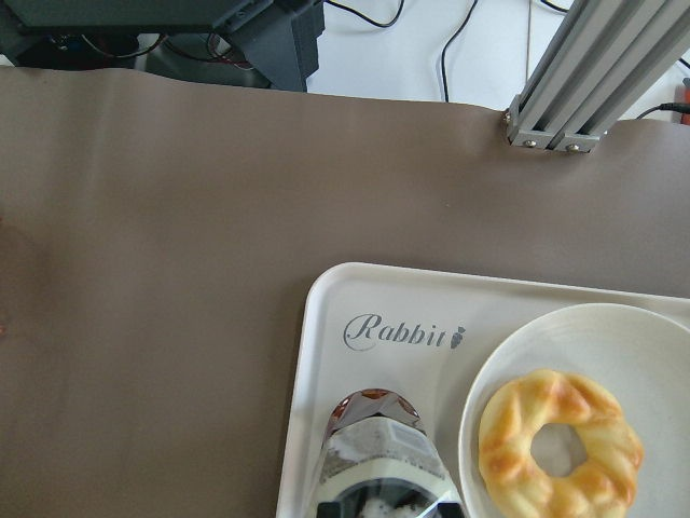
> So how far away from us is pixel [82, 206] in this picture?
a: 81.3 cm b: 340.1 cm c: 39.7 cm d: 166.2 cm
c: 39.7 cm
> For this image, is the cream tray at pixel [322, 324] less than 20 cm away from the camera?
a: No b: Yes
a: No
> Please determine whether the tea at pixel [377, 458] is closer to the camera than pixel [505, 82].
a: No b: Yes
b: Yes
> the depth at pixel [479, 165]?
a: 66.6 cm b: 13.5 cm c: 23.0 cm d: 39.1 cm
d: 39.1 cm
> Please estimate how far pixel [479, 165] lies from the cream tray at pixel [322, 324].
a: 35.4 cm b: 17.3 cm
b: 17.3 cm
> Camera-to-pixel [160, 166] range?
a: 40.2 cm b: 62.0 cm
a: 40.2 cm
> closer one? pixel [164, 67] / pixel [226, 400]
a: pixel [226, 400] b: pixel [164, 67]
a: pixel [226, 400]
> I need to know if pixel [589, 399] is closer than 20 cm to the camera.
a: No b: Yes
a: No
